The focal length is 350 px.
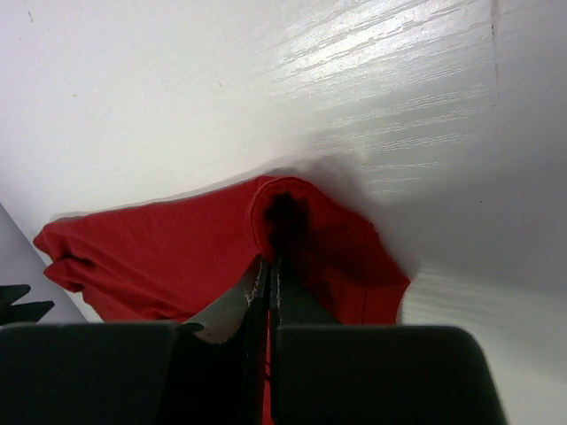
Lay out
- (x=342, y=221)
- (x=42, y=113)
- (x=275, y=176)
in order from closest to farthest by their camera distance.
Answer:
(x=342, y=221), (x=275, y=176), (x=42, y=113)

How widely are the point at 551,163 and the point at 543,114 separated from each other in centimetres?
1.3

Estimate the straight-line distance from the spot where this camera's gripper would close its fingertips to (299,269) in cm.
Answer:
1.2

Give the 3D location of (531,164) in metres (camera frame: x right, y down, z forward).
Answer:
(0.066, -0.014, 0.093)

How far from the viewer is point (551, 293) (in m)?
0.108

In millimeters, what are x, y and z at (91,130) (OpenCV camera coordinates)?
(-142, -62, 255)

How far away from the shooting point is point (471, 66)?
0.294 feet

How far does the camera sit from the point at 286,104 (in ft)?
0.435

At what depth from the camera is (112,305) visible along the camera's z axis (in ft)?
1.452

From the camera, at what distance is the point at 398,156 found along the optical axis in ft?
0.379

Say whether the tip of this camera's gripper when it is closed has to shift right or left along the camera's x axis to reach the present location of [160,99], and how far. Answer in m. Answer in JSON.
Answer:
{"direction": "left", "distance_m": 0.060}

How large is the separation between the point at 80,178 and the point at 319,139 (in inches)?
11.06

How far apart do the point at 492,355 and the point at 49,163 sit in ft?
1.354

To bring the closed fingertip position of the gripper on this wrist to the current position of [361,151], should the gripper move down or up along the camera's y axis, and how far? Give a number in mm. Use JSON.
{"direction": "up", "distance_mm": 42}

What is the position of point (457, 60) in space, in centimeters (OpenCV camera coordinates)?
(4.5, -4.0, 9.1)

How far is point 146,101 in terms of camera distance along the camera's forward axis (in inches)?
7.50

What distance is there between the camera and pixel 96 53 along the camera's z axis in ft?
0.648

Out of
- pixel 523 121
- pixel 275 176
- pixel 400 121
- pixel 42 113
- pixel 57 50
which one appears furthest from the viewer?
pixel 42 113

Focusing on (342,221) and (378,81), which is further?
(342,221)

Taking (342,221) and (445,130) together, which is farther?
(342,221)

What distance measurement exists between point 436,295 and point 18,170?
54.3 centimetres

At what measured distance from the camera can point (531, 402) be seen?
13.5cm

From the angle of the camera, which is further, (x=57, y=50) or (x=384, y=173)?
(x=57, y=50)

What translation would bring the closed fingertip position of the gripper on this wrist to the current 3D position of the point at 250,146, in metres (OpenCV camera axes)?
(-0.010, -0.050, 0.008)

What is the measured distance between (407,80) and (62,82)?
24.5 centimetres

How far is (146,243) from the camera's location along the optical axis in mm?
277

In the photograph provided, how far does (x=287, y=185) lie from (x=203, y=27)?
0.071m
